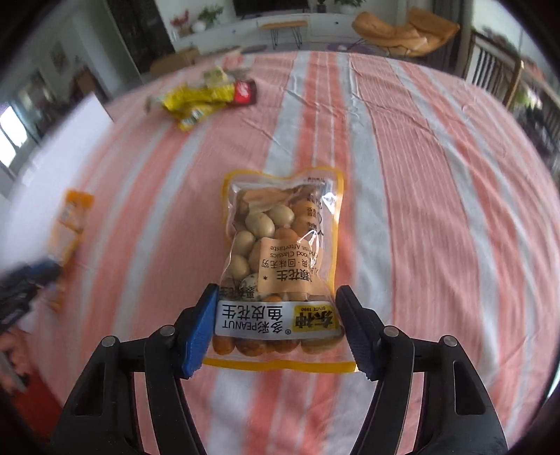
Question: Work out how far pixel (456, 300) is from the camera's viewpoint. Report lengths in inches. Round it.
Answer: 4 inches

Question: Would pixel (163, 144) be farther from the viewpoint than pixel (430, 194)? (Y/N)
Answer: Y

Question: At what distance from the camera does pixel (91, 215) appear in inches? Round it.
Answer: 8 inches

